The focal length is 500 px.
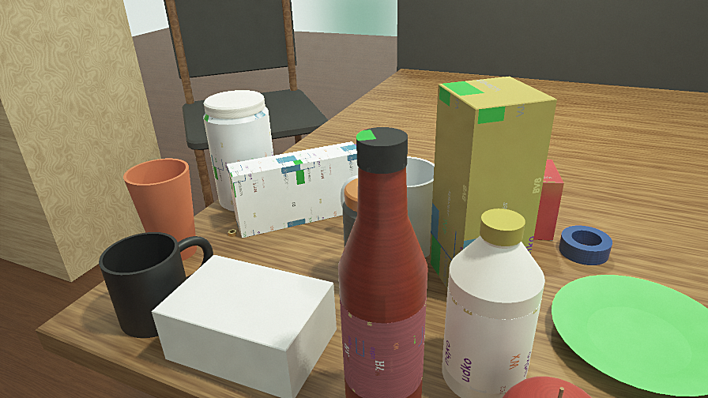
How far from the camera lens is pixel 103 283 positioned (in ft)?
1.80

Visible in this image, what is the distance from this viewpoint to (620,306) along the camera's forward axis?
48.5 centimetres

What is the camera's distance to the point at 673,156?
0.79 metres

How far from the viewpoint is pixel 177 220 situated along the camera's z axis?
0.55 m

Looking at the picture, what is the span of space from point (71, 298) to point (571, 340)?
1.57 metres

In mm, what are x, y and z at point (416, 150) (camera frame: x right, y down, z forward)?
(106, -83, 846)

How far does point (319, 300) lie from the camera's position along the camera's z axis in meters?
0.43

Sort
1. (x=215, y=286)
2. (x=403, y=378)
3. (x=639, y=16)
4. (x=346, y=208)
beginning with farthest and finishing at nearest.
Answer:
(x=639, y=16)
(x=346, y=208)
(x=215, y=286)
(x=403, y=378)

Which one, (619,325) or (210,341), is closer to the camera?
(210,341)

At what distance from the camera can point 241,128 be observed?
61.4cm

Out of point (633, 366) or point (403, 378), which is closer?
point (403, 378)

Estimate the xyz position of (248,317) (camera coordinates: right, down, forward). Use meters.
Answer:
(-0.087, 0.098, 0.410)

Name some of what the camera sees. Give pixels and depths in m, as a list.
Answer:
- mug (148,283): 0.447 m
- plate (636,332): 0.454 m
- box (290,188): 0.616 m

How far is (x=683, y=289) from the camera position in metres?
0.51

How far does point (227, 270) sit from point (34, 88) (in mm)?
1283

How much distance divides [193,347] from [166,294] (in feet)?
0.22

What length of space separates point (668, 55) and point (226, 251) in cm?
102.3

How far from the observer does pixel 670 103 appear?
1013 millimetres
